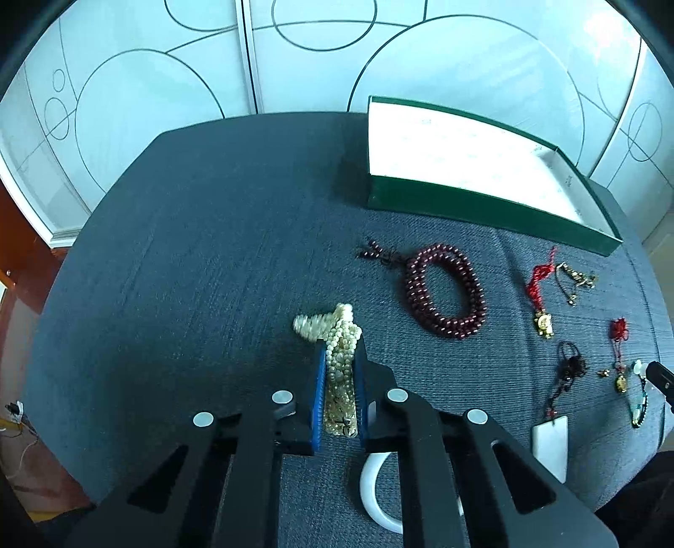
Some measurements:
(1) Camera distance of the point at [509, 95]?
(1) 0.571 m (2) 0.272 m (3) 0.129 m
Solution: 2
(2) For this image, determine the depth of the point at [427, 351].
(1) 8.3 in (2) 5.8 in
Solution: 2
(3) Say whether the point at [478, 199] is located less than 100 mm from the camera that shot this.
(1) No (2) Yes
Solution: 1
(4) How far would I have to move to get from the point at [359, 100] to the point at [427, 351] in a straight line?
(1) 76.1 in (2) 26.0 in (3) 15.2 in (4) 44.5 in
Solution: 3
